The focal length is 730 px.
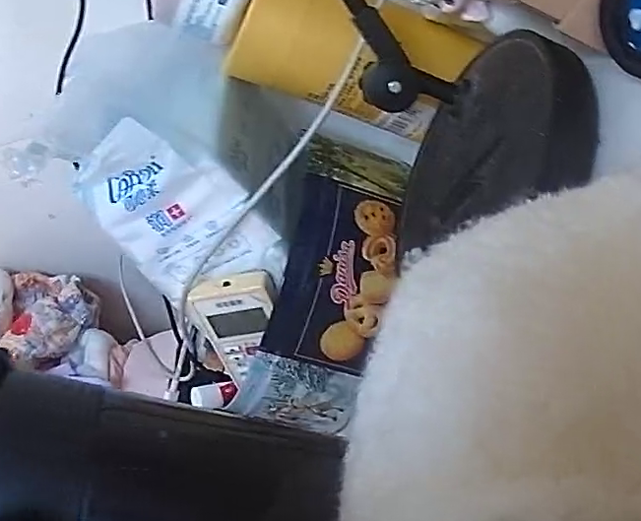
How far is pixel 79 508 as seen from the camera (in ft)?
0.479

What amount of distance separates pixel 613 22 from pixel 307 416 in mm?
330

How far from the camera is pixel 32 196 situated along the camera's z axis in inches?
27.20

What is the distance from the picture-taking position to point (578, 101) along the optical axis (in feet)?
1.013

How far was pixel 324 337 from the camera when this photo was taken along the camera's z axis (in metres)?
0.461

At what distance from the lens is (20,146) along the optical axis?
41.6 centimetres

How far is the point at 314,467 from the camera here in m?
0.164

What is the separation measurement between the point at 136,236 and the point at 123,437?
0.948ft

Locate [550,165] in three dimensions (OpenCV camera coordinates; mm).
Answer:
(96, -42, 300)

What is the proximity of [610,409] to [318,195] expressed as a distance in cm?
37.2

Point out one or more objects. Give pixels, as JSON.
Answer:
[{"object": "fluffy white cloth", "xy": [567, 376]}]

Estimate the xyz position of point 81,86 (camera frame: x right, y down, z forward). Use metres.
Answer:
(-0.143, -0.107, 0.417)

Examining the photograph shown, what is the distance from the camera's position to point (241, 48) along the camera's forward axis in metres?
0.426

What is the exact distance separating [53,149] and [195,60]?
0.103 metres

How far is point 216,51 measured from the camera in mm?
461

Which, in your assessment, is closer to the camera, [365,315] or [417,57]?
[417,57]

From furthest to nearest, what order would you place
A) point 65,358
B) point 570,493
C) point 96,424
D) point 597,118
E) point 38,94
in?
1. point 65,358
2. point 38,94
3. point 597,118
4. point 96,424
5. point 570,493
